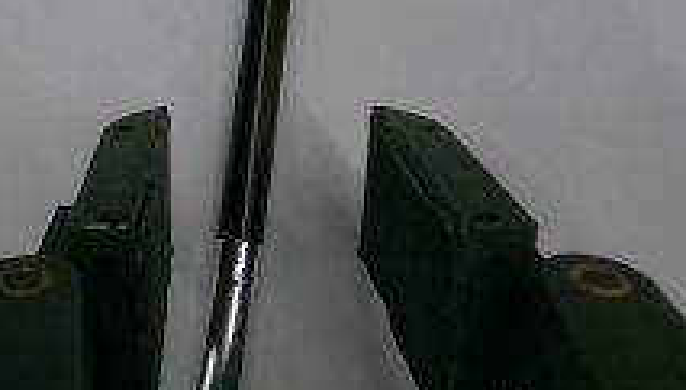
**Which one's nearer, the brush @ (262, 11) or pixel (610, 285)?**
Going with pixel (610, 285).

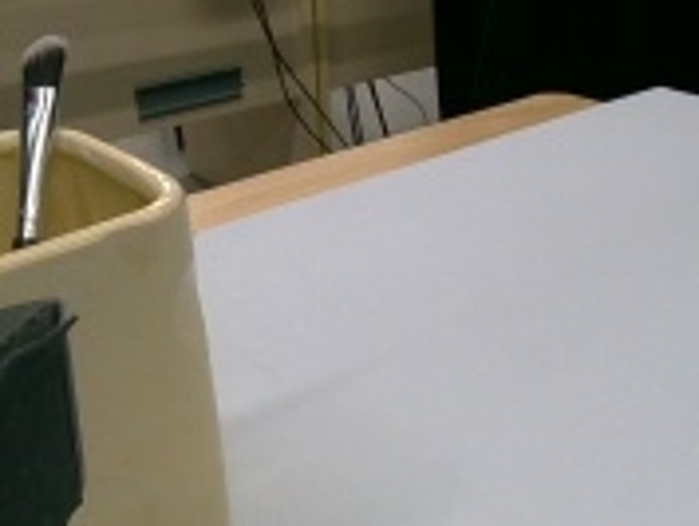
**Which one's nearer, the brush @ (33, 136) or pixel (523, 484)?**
Going with the brush @ (33, 136).

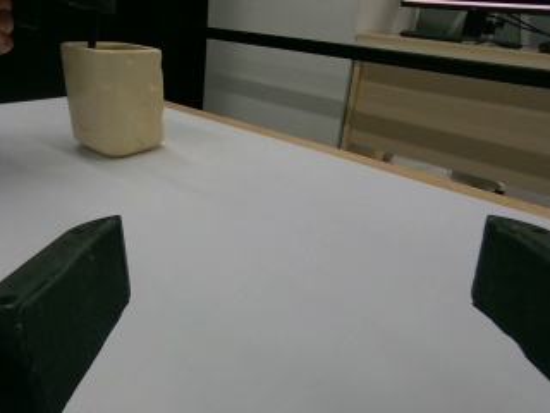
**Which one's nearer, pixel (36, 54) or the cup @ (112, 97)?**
Going with the cup @ (112, 97).

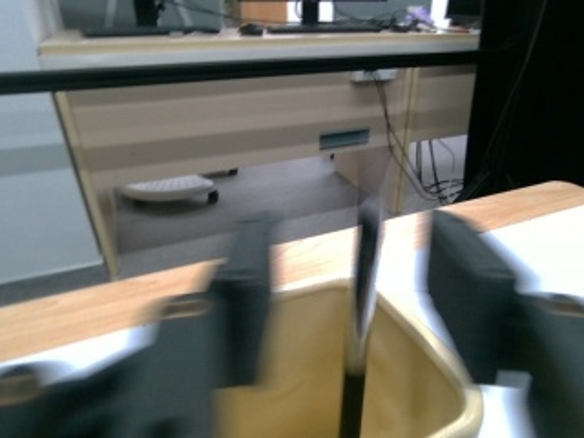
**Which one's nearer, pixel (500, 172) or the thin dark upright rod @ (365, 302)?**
Going with the thin dark upright rod @ (365, 302).

